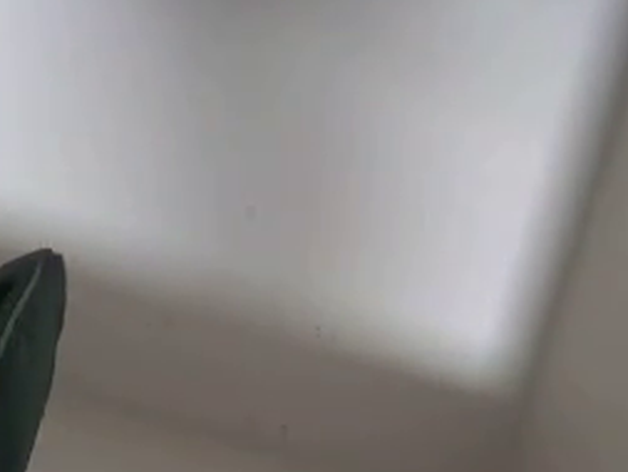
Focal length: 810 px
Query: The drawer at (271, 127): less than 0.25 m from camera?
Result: no
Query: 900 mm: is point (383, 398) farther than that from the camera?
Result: no
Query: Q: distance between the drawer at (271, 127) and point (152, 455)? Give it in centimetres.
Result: 16.9
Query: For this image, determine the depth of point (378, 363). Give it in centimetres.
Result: 41.9
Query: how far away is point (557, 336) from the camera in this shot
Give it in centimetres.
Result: 39.5
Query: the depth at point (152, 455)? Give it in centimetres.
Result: 35.4
